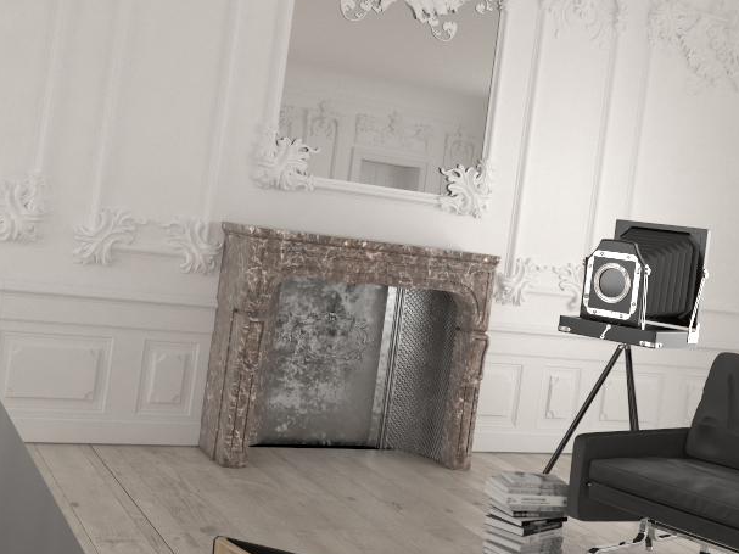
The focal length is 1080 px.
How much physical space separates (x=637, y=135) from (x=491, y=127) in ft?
3.76

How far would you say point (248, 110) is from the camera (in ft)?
19.5

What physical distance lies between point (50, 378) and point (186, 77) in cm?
172

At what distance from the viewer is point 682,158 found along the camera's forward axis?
7.25 metres

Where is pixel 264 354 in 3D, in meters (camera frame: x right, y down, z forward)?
(-0.59, 0.44, 6.21)

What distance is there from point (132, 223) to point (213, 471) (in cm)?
137

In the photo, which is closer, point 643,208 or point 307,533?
point 307,533

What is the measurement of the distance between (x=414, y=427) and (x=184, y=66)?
98.5 inches

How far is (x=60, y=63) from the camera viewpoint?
5490 millimetres

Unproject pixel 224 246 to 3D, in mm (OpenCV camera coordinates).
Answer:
(-792, -170, 5953)

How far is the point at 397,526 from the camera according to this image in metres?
4.93

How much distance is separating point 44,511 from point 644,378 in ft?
20.3

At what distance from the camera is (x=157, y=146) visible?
5.76 metres

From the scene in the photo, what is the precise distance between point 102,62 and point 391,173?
1764mm

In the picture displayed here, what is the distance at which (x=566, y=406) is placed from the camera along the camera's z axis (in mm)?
7025

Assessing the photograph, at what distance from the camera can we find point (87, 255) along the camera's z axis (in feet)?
18.5

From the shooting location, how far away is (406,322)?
6.52 metres

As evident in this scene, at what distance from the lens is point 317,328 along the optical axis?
251 inches

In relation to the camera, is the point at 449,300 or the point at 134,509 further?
the point at 449,300

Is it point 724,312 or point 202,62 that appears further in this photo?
point 724,312

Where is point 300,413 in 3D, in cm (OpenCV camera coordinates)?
(-40, 79, 638)

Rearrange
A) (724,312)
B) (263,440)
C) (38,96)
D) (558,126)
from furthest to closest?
(724,312), (558,126), (263,440), (38,96)

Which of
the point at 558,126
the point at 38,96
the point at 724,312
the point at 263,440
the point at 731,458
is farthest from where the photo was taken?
the point at 724,312
